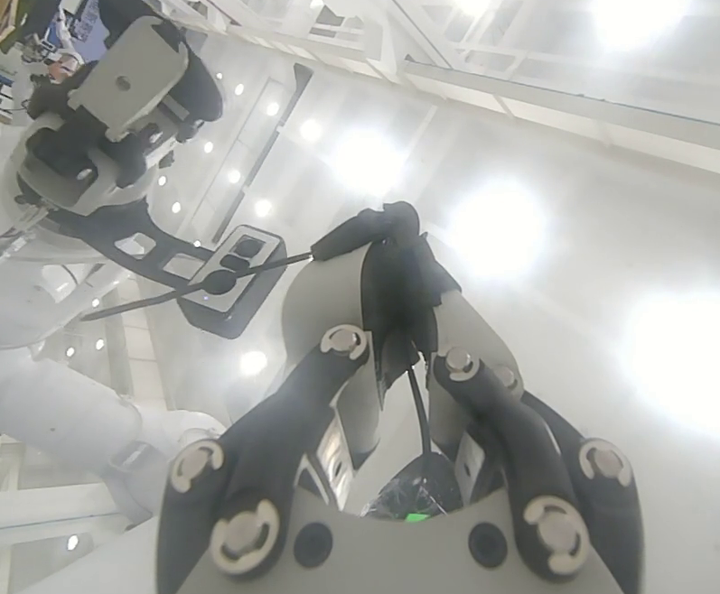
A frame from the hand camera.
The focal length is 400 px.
[request] Length of the straight line joining the spot at pixel (107, 218) and the spot at pixel (518, 293)? Use feet. Roughly is fine.
[reply] 17 feet
[request] Give an estimate of the distance between the spot at pixel (186, 524) and the spot at pixel (311, 32). Use feet. Roughly is fine.
[reply] 24 feet
[request] Work out which of the spot at pixel (107, 218) and the spot at pixel (311, 32) is closer to the camera.
[reply] the spot at pixel (107, 218)
[request] Say the depth of the spot at pixel (673, 532). Use feet. Roughly is fine.
[reply] 13 feet
[request] Give me the difference in range between the spot at pixel (577, 84) and the spot at pixel (186, 524), the first being farther. Use feet. Roughly is fine.
[reply] 15 feet
